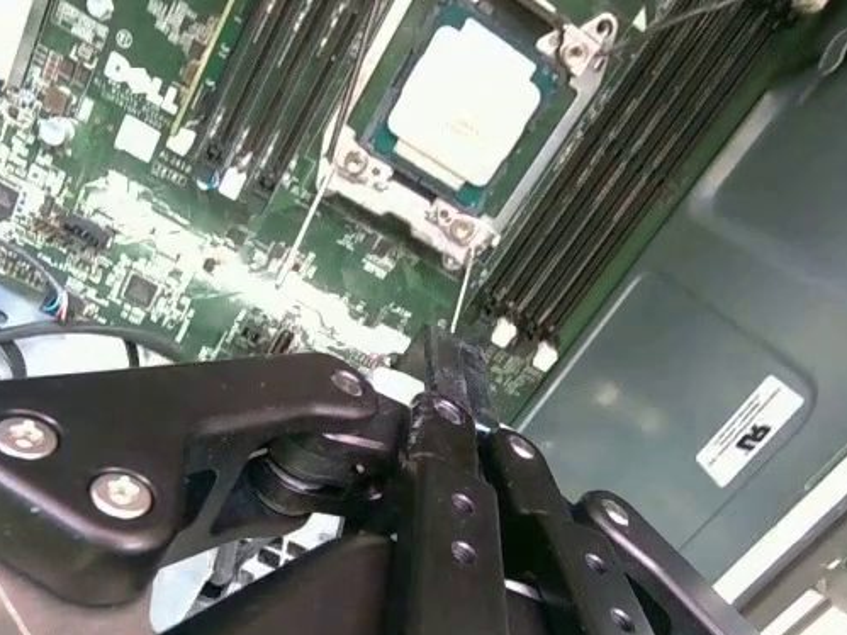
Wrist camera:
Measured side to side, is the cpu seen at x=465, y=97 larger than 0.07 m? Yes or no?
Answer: No.
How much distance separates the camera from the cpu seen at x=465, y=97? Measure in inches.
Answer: 9
